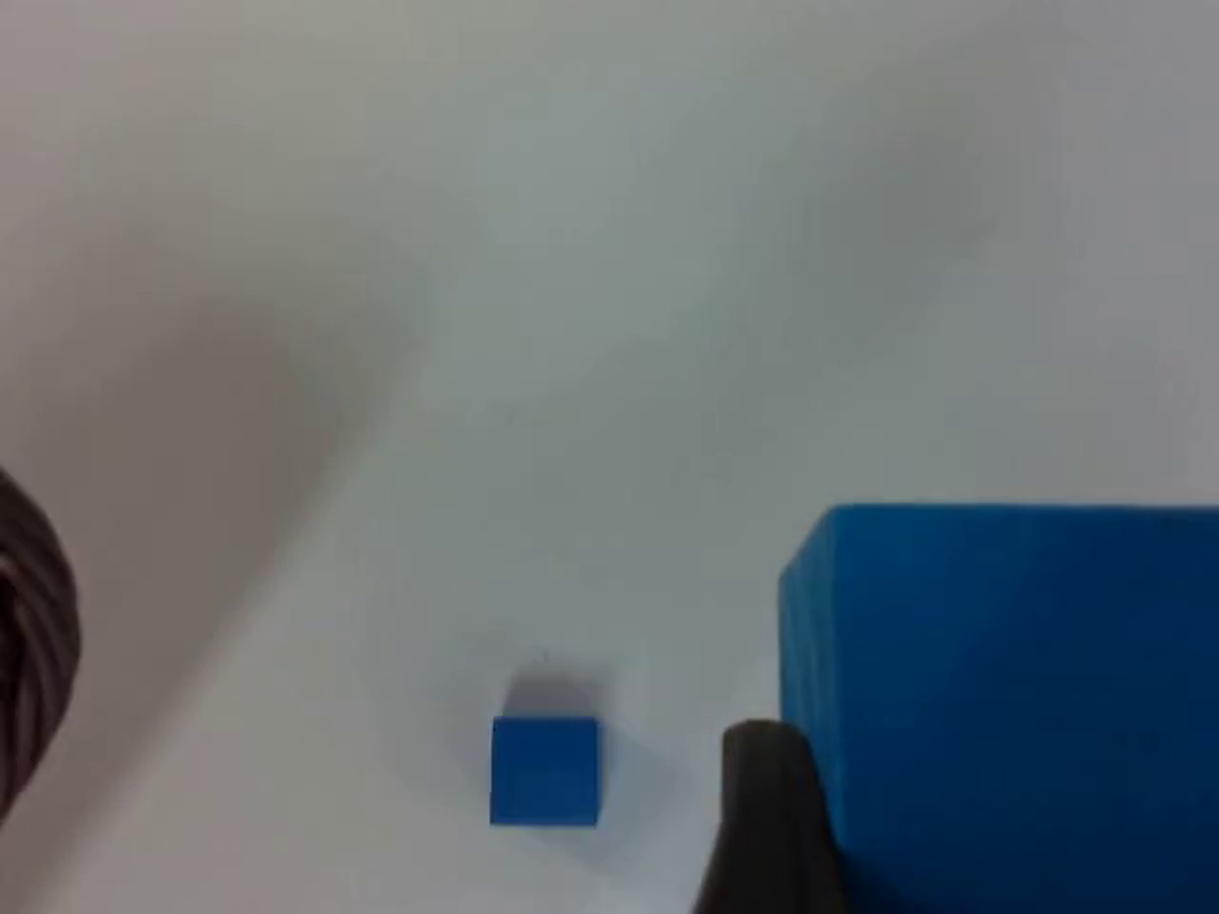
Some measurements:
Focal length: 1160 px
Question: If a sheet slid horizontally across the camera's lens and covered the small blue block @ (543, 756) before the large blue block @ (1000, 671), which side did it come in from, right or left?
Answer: Left.

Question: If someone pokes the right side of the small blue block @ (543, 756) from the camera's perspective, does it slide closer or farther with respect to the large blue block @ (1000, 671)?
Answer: Farther.

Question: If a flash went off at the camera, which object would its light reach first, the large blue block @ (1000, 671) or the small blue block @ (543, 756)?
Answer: The large blue block.

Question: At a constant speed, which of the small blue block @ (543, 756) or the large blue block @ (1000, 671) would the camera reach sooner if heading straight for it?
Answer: The large blue block.

